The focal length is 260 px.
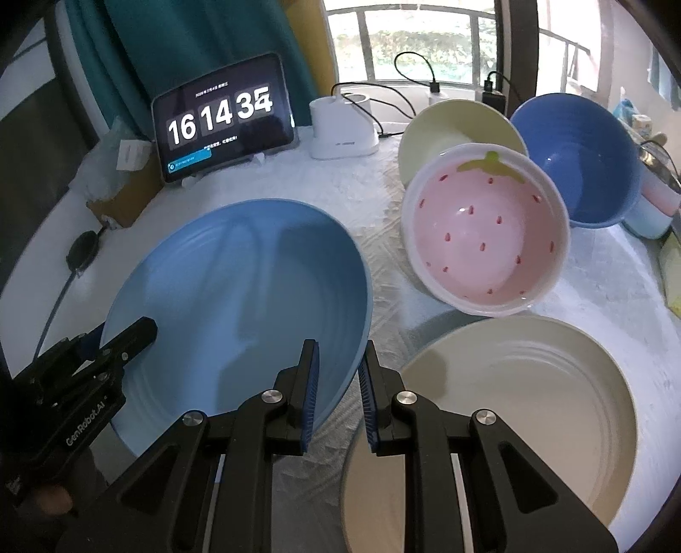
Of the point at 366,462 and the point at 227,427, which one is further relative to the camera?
the point at 366,462

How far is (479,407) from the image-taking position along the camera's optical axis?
0.135 m

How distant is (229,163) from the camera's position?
377mm

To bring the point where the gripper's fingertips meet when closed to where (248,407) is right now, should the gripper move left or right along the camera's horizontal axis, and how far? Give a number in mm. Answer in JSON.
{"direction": "left", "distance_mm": 29}

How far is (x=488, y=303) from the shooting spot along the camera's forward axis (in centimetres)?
15.5

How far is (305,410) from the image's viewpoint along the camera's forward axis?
7.5 cm

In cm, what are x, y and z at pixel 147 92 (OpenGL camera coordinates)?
(-40.4, 39.4, -34.0)

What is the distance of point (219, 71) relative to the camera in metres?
0.301

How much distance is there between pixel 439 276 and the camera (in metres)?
0.184

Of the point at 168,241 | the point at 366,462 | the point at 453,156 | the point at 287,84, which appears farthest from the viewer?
the point at 287,84

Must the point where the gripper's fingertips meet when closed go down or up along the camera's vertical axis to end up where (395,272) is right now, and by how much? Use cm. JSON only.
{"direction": "up", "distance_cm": 4.0}

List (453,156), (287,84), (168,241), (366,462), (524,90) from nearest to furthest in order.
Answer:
1. (366,462)
2. (453,156)
3. (168,241)
4. (524,90)
5. (287,84)

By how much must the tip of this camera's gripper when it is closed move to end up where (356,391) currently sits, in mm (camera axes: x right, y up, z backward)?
(12, -38, -30)

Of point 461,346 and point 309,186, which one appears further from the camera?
point 309,186

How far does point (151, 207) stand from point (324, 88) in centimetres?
36.0

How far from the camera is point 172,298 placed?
0.177 meters

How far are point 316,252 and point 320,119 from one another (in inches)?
10.80

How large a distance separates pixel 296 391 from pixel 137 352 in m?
0.131

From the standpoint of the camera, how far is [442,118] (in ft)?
0.603

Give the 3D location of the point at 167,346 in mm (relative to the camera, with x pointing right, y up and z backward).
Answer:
(-122, -50, -156)

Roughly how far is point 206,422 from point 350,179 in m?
0.296

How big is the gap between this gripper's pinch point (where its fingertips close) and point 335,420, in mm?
58

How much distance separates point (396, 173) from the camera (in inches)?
11.78

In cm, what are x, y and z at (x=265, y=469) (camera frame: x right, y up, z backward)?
(-1.8, -4.8, -5.1)

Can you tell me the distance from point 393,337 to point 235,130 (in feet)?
1.258

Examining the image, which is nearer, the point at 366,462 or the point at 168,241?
the point at 366,462

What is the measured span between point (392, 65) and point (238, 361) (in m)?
2.007
